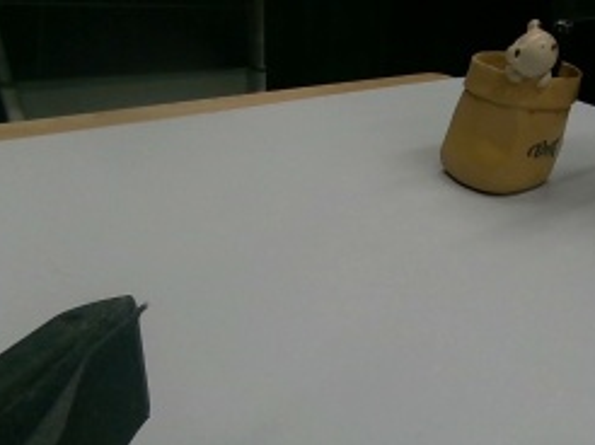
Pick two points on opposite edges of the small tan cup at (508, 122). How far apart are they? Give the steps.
True span ≈ 7.3 cm
Opposite edges: (486, 192), (523, 80)
Apparent span = sqrt((523 - 486)^2 + (192 - 80)^2) = 118 px
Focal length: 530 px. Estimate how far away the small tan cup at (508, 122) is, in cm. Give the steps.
Depth = focal length * true span / apparent span = 530 * 7.3 / 118 = 32.8 cm
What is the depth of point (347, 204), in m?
0.333
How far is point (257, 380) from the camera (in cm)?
20.2
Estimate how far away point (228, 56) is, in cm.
168.1
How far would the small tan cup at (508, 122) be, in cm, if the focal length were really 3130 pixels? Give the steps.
Depth = focal length * true span / apparent span = 3130 * 7.3 / 118 = 193.6 cm
